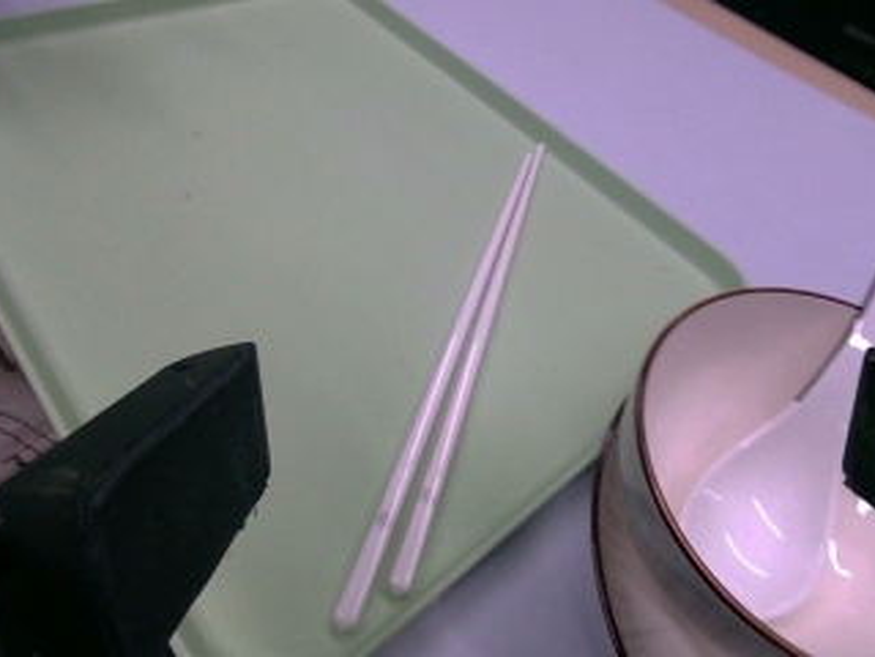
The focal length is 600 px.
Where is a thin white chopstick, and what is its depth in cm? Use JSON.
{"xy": [351, 603], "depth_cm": 17.6}
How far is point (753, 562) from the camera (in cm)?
17.9
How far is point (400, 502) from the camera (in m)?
0.197
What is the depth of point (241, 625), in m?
0.169
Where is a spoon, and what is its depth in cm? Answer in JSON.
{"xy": [758, 505], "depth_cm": 18.7}
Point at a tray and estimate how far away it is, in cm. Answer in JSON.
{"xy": [220, 171], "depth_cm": 28.7}
